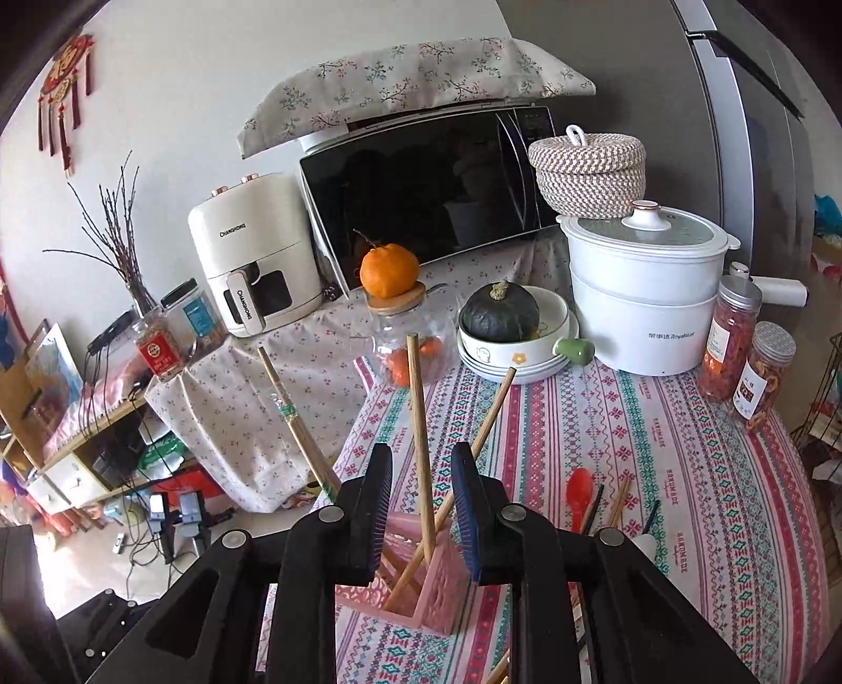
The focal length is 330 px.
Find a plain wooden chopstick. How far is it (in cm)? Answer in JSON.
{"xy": [413, 566], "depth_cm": 19.1}
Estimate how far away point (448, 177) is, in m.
0.459
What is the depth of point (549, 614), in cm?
4.5
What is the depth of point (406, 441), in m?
0.386
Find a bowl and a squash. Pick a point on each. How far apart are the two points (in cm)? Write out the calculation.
Bowl: at (501, 354), depth: about 37.2 cm
Squash: at (501, 312), depth: about 37.8 cm
Gap in the image plane: about 5.2 cm
Depth gap = 37.8 - 37.2 = 0.6 cm
Total distance = sqrt(gap in the image plane^2 + depth gap^2) = sqrt(5.2^2 + 0.6^2) = 5.2 cm
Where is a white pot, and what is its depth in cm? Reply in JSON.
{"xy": [656, 255], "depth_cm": 24.1}
